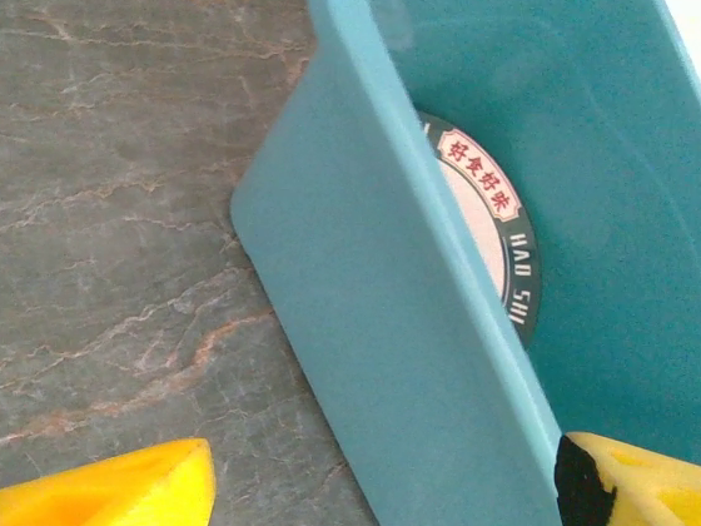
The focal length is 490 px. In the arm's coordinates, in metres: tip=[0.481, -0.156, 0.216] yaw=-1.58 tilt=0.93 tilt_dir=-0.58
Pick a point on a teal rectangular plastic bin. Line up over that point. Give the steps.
Teal rectangular plastic bin: at (655, 351)
Spot straight below the gripper: (163, 439)
Error right in the picture ≈ 0.278 m
Error up in the picture ≈ 0.052 m
Picture right, in the arm's axes = (cos(yaw), sin(yaw)) = (cos(-1.58), sin(-1.58)) = (-0.009, -1.000)
Picture up, in the arm's axes = (-sin(yaw), cos(yaw)) = (1.000, -0.009)
Move = error right × picture right + error up × picture up = 0.278 × (-0.009, -1.000) + 0.052 × (1.000, -0.009) = (0.049, -0.278) m
Target = tip + move = (0.481, -0.156) + (0.049, -0.278) = (0.530, -0.434) m
Length of the move = √(0.049² + (-0.278)²) = 0.282 m
Lined up already (within 0.02 m)? 0.282 ≥ 0.02, so no
